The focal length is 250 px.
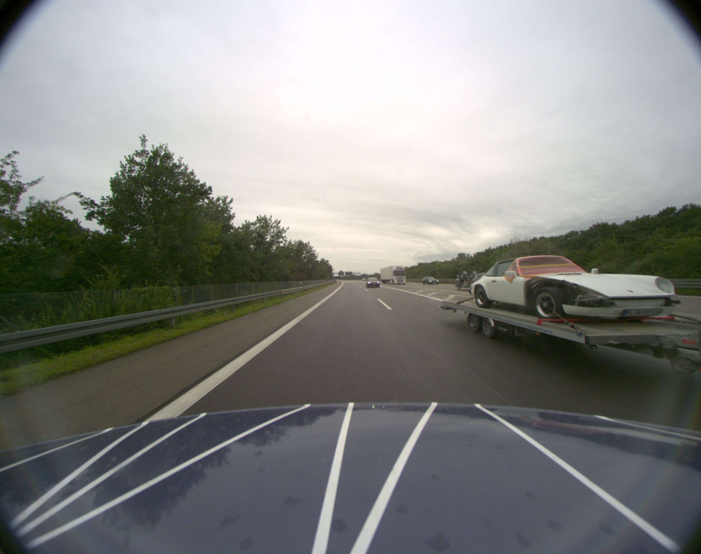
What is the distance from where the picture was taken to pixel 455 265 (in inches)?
2295

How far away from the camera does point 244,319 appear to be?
36.7ft

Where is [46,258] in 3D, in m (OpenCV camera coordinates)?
(-10.80, -0.75, 8.72)

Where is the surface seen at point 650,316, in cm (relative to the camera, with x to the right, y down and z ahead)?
(323, 40, 266)

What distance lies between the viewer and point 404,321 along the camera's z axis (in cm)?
919

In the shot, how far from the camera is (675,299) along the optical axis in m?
2.41

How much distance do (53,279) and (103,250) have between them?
6.17ft

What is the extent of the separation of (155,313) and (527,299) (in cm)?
1143

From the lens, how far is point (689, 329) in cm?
234

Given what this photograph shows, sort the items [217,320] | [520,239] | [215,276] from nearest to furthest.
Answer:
[217,320] < [215,276] < [520,239]

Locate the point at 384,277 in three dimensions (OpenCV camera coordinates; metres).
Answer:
(8.43, -0.53, 63.71)

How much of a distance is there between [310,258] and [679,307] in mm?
62416

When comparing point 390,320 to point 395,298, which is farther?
point 395,298

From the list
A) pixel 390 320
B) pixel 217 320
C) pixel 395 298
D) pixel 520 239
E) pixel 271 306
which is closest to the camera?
pixel 390 320

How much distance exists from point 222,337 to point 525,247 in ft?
116

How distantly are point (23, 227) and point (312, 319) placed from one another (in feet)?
39.4

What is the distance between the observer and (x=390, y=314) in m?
10.9

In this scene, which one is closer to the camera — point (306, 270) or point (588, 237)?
point (588, 237)

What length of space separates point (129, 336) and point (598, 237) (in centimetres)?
1200

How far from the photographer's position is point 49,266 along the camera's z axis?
917 centimetres

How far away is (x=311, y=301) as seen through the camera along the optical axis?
1861cm

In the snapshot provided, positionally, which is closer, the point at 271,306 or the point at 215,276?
the point at 271,306

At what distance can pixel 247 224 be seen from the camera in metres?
24.8
